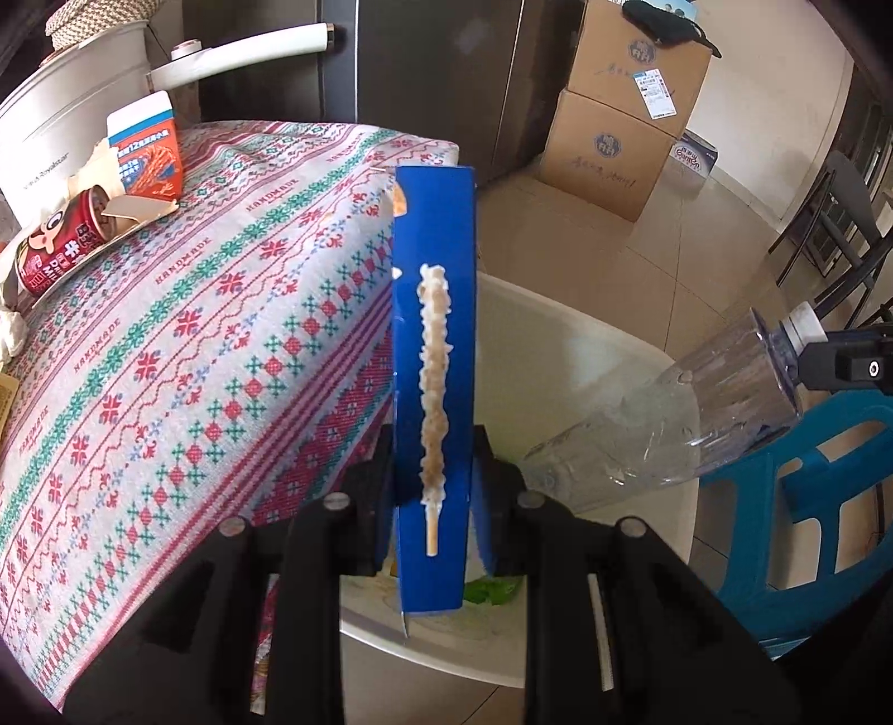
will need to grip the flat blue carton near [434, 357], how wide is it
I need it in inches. 0.9 in.
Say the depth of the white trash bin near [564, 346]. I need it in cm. 22.9 cm.
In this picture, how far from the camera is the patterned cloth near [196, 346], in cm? 11.9 cm.
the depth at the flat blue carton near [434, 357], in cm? 9.3 cm.
